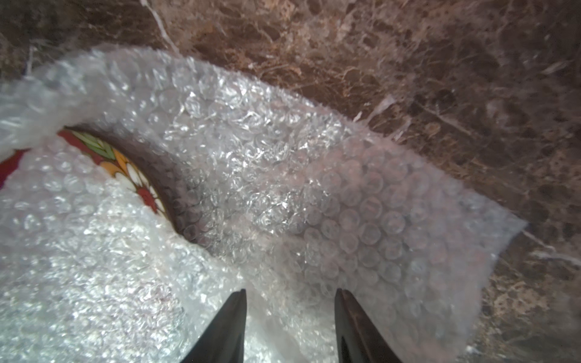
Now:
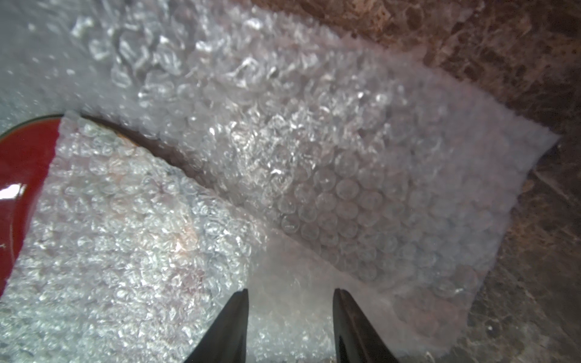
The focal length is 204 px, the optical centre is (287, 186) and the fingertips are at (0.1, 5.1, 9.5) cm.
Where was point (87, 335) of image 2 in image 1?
[47, 345]
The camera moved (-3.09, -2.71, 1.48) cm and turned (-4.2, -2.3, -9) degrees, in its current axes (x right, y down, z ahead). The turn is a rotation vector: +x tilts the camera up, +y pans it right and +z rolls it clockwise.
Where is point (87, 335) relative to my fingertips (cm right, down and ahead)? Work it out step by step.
Same point in image 1: (47, 345)
Lens distortion: small
With the camera's turn undone = (47, 345) rotated by (4.2, 2.3, 9) degrees = (57, 281)
Parallax in y = 281 − 335 = -54 px
Pixels from centre = 281 − 186 = 95 px
Depth = (focal length × move down − pixels from centre × move ahead) / parallax = (204 × (-2.71) − 95 × 1.48) / (-54) = (-552.84 − 140.6) / (-54) = -693.44 / (-54) = 12.8 cm
Right of the camera ≈ -12.6 cm
Down from the camera ≈ 8.7 cm
Offset = (right, down, depth) − fingertips = (-12.6, 8.7, 12.8) − (0.1, 5.1, 9.5) = (-12.7, 3.6, 3.3) cm
Between the fingers? no
